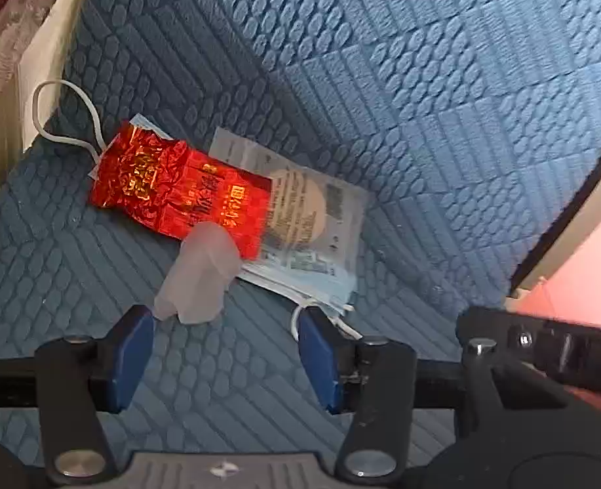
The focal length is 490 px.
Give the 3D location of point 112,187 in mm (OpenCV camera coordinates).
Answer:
(-108, -32, 268)

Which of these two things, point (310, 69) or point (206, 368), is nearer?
point (206, 368)

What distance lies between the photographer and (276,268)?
301mm

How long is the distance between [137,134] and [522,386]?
252 mm

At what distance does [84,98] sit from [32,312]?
5.11 inches

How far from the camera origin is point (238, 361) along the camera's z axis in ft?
0.82

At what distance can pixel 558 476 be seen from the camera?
5.8 cm

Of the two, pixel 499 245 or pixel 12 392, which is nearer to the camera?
pixel 12 392

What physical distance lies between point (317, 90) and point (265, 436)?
0.650ft

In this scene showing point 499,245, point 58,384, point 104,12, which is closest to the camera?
point 58,384

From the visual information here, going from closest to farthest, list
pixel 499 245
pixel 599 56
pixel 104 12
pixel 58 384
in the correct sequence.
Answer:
1. pixel 58 384
2. pixel 104 12
3. pixel 599 56
4. pixel 499 245

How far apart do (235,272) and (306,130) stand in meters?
0.10

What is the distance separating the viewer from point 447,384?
9.7 centimetres

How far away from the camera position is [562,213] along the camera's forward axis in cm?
35.2

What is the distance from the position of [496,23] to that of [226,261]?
21.2 centimetres

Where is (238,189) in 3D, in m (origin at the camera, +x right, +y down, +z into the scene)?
(-0.037, -0.034, 0.299)

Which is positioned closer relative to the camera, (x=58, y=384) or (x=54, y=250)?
(x=58, y=384)

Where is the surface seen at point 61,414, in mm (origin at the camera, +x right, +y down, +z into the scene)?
(-37, 28, 69)

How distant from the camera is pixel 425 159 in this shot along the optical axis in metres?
0.32

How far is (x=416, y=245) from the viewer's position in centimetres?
36.1

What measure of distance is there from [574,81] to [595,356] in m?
0.21

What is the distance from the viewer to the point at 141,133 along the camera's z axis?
0.28m

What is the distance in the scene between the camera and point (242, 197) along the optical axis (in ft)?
0.98
